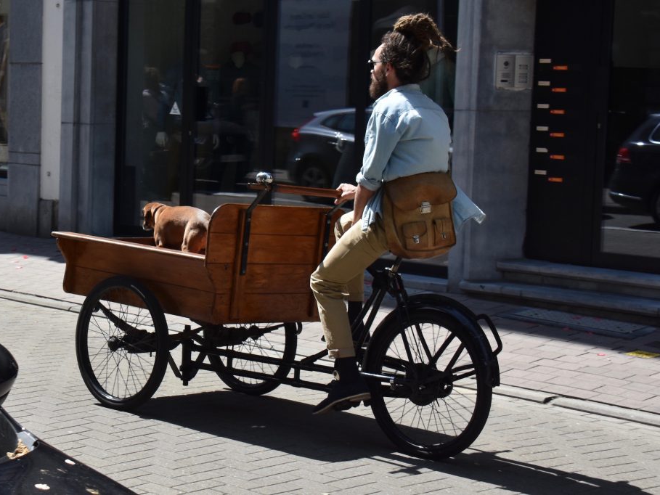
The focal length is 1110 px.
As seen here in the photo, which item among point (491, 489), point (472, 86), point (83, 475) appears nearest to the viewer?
point (83, 475)

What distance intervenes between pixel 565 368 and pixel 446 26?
4.28 m

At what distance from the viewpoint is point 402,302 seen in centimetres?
560

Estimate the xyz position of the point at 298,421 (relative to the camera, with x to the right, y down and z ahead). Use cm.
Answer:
(-18, 98, 626)

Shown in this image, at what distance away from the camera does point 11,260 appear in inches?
479

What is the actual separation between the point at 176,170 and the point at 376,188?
27.3ft

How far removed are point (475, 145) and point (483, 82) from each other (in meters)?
0.59

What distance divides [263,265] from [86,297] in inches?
44.5

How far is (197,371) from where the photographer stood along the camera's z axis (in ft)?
22.2

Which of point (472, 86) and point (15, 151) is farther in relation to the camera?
point (15, 151)

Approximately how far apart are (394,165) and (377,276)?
66cm

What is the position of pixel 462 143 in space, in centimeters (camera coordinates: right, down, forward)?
(122, -96, 1026)

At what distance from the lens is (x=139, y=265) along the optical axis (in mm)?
6226

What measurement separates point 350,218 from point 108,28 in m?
8.63

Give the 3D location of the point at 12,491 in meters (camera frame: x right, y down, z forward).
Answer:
(-0.73, 0.56, 2.55)

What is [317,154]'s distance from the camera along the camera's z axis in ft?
38.4

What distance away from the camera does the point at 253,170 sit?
40.6 ft

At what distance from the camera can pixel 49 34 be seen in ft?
45.3

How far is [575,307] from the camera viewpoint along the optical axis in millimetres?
9486

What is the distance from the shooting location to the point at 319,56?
11703 mm

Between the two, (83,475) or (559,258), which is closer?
(83,475)

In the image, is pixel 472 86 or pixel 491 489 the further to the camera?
pixel 472 86

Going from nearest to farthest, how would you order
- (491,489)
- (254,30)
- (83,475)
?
(83,475), (491,489), (254,30)
